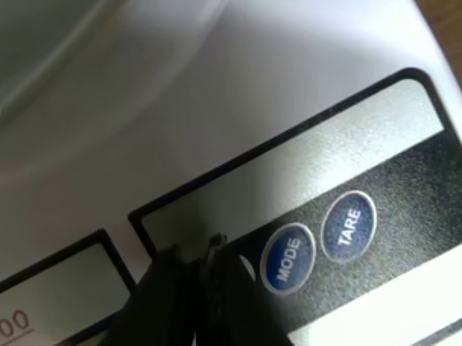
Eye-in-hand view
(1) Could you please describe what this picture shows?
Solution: It is a close-up of a white digital scale with a control panel and blue oval buttons, with a dark gripper reaching in from the bottom edge.
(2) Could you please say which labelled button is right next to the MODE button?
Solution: The TARE button.
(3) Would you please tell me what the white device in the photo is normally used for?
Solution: It is normally used for weighing things.
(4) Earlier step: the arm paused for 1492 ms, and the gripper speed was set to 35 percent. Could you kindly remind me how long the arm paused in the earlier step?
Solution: The arm paused for 1492 ms.
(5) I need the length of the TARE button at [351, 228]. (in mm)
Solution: 16 mm
